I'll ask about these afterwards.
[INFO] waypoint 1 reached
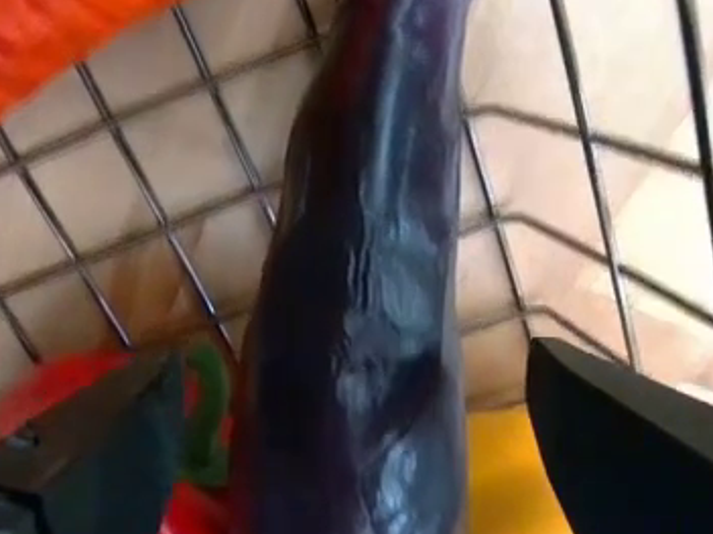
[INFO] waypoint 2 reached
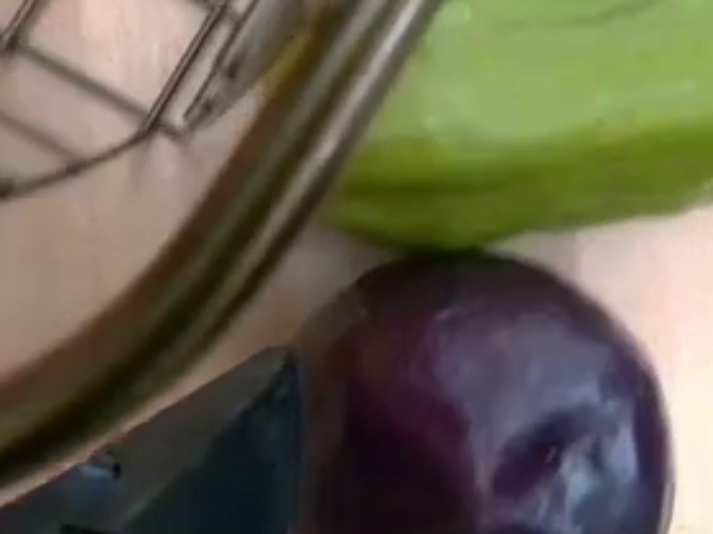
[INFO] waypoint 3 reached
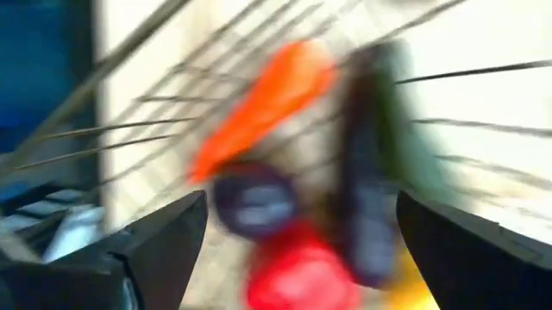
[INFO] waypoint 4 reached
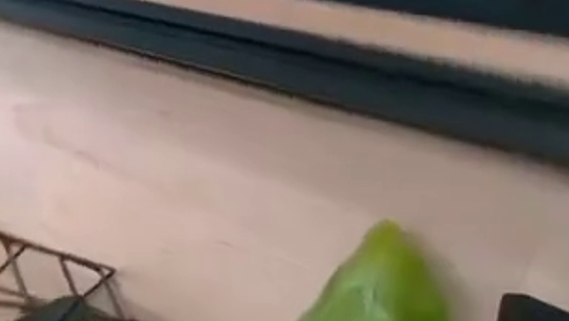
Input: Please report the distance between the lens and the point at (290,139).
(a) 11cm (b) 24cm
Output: b
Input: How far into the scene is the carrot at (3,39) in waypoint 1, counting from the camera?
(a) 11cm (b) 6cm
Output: a
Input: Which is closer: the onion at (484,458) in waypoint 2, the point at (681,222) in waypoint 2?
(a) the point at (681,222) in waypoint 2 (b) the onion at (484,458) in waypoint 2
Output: b
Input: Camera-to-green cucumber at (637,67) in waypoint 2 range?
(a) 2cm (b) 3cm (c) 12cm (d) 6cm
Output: c
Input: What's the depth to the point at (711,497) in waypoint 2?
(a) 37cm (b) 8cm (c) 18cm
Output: c
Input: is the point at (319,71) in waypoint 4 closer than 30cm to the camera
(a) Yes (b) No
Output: a
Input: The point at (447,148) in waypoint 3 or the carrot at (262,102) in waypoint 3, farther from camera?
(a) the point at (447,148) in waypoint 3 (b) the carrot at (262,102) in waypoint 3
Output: a
